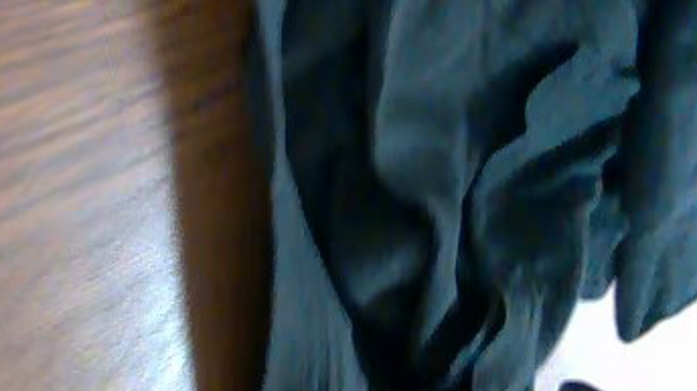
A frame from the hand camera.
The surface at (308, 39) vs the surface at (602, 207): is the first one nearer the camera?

yep

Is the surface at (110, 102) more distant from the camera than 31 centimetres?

nope

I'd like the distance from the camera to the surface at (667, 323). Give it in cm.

~49.9 centimetres

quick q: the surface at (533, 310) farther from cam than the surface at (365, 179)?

yep

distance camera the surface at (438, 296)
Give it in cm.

~21.5 centimetres

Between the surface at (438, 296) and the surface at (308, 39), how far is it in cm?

~9.0 centimetres

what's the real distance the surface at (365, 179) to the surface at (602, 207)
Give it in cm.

~15.5 centimetres

